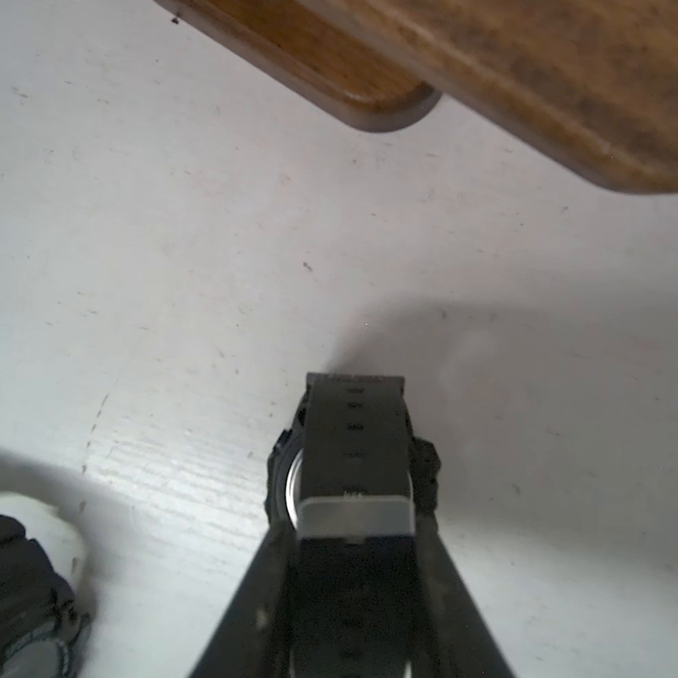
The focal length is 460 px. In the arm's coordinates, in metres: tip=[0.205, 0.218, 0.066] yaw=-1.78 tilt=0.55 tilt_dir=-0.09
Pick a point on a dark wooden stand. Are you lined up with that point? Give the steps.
Dark wooden stand: pixel (537, 9)
Where the gripper would land: (347, 545)
Gap right in the image ≈ 0.034 m
Gap up in the image ≈ 0.095 m
Image right, in the arm's axes = (cos(yaw), sin(yaw)) = (cos(-1.78), sin(-1.78)) = (-0.208, -0.978)
Image up, in the arm's axes = (-sin(yaw), cos(yaw)) = (0.978, -0.208)
Move = gap right × image right + gap up × image up = 0.034 × (-0.208, -0.978) + 0.095 × (0.978, -0.208) = (0.086, -0.053) m
New position = tip + move = (0.205, 0.218) + (0.086, -0.053) = (0.291, 0.165) m
Length of the move = √(0.086² + (-0.053)²) = 0.101 m
Lined up (within 0.02 m)? 0.101 ≥ 0.02, so no
